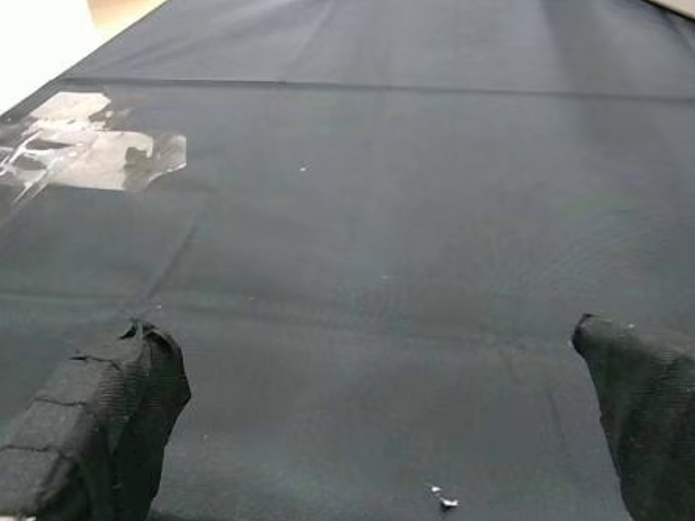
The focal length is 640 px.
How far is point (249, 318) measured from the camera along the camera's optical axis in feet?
0.72

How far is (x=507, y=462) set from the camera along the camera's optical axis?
0.550ft

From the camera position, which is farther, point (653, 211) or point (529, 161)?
point (529, 161)

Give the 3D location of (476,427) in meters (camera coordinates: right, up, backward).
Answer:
(0.036, -0.048, -0.177)

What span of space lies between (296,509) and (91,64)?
0.38 m

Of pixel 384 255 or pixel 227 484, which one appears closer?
pixel 227 484

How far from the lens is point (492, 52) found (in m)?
0.42

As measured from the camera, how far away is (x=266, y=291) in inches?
9.07

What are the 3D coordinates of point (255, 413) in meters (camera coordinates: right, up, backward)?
(-0.027, -0.045, -0.184)

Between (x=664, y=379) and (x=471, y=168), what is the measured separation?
22.5cm

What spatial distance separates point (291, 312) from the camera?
22.0 centimetres

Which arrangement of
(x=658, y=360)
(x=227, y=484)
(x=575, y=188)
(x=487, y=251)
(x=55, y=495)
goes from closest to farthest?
(x=55, y=495) < (x=658, y=360) < (x=227, y=484) < (x=487, y=251) < (x=575, y=188)

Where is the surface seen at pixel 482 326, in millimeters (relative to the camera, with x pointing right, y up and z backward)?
(45, -22, -211)

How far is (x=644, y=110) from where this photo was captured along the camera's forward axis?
34.3 cm

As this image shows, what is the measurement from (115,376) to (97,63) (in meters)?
0.42

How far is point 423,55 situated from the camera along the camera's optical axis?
1.378 ft

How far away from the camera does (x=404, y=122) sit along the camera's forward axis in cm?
34.2

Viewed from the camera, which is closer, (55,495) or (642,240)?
(55,495)

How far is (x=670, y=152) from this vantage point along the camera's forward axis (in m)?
0.30

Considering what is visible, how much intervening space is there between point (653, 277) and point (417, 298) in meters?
0.09

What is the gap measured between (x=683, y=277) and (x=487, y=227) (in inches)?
2.89

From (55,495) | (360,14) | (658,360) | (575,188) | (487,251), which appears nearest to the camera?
(55,495)

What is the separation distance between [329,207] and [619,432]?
196 millimetres
